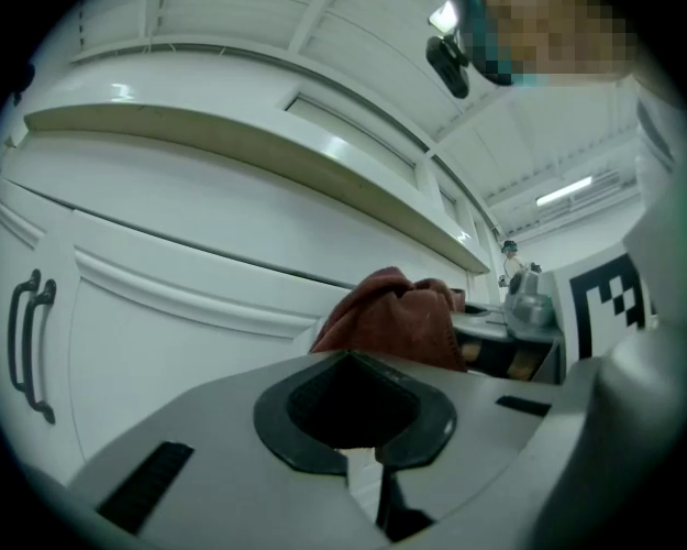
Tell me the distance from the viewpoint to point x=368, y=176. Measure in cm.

roughly 14.7cm

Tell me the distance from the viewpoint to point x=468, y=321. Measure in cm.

roughly 8.5cm

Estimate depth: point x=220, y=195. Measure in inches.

roughly 4.4in

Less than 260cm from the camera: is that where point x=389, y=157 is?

yes

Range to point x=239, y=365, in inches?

roughly 3.9in

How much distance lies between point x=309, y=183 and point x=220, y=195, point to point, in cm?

roughly 8.4cm

